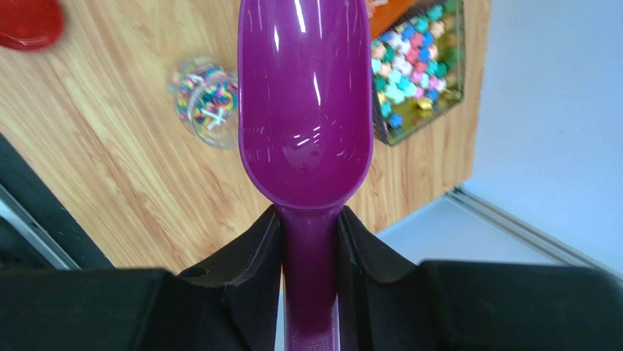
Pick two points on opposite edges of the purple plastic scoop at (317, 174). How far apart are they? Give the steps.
Actual size ≈ 4.3 cm
Edge pixels: (248, 175), (365, 174)
Size in the image = √((365 − 248)² + (175 − 174)²) = 117 px
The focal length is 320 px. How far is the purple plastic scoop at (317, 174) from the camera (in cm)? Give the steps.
Depth = focal length × actual size / size in the image = 320 × 4.3 / 117 = 11.8 cm
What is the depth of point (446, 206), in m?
0.78
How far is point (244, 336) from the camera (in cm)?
6.2
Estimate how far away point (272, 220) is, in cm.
11.8
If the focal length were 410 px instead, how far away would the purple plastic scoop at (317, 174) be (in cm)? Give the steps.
Depth = focal length × actual size / size in the image = 410 × 4.3 / 117 = 15.1 cm
